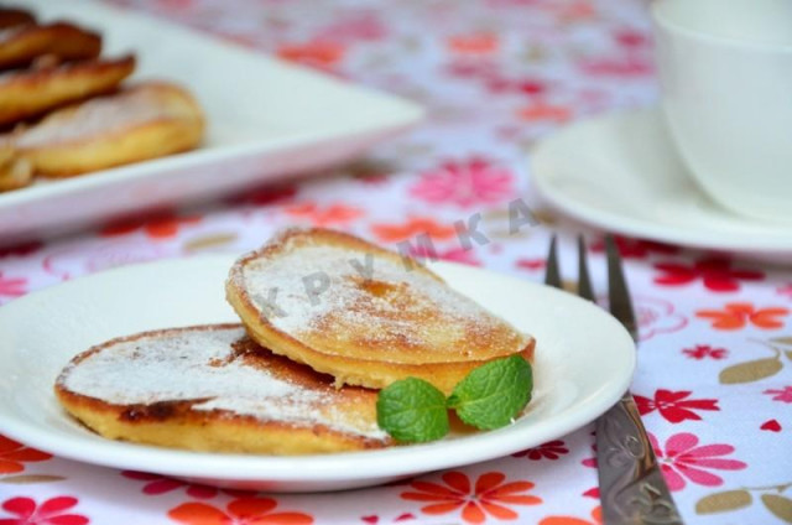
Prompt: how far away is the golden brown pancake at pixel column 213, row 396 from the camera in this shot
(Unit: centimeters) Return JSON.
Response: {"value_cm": 53.6}

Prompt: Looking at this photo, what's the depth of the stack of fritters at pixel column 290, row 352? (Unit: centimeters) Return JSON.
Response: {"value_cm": 55.3}

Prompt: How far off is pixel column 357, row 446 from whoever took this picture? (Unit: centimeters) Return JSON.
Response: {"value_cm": 52.9}

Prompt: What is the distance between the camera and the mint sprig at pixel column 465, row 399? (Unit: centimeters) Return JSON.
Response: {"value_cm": 54.7}

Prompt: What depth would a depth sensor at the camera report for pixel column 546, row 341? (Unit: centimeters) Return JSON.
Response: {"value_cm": 62.1}

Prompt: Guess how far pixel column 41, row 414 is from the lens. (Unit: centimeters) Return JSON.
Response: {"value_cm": 55.6}

